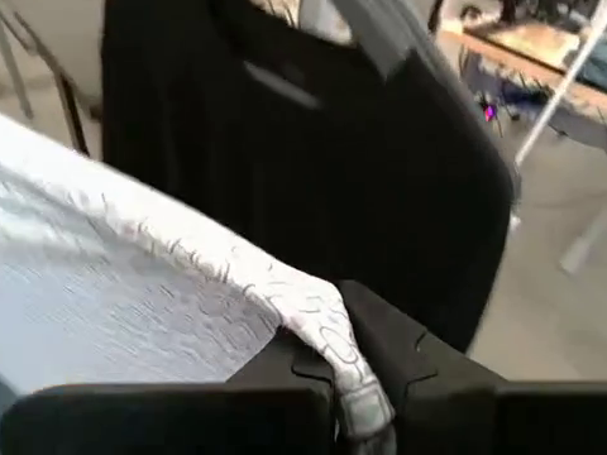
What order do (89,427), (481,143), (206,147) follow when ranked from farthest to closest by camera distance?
1. (206,147)
2. (481,143)
3. (89,427)

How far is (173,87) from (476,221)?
0.890 ft

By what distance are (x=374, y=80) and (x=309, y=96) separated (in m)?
0.050

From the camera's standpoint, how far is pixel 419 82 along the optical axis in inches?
9.93

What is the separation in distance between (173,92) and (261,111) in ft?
0.316

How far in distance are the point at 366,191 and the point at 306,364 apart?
0.240 metres

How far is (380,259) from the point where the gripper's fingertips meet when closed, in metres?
0.208

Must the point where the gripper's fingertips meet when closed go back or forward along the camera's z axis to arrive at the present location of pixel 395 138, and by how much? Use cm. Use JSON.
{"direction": "forward", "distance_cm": 16.0}

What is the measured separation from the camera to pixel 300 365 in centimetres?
6.2

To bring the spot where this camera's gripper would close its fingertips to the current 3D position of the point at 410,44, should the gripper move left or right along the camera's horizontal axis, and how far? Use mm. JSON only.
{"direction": "right", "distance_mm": 55}

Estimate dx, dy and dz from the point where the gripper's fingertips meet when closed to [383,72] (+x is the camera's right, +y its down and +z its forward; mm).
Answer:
(41, -117, 151)

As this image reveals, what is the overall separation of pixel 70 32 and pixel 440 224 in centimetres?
92.1

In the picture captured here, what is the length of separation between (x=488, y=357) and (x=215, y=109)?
63.29 inches

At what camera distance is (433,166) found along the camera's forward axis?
0.874ft

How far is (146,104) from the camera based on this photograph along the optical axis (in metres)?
0.382

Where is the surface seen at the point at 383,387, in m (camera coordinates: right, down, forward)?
(0.014, 0.027, 0.070)

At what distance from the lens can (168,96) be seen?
0.364 m

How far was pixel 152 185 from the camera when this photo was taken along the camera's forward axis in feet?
1.442

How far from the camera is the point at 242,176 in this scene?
35.5 centimetres

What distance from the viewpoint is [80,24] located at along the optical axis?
2.908 feet

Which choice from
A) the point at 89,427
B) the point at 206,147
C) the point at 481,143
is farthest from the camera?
the point at 206,147

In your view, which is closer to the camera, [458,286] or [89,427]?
[89,427]

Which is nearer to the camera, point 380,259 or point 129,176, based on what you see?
point 380,259

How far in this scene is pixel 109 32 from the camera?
14.13 inches

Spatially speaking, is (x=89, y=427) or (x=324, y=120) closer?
(x=89, y=427)

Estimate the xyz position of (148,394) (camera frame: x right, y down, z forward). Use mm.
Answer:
(-13, 14, 34)

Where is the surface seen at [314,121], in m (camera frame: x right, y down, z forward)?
(0.008, -0.076, 0.294)
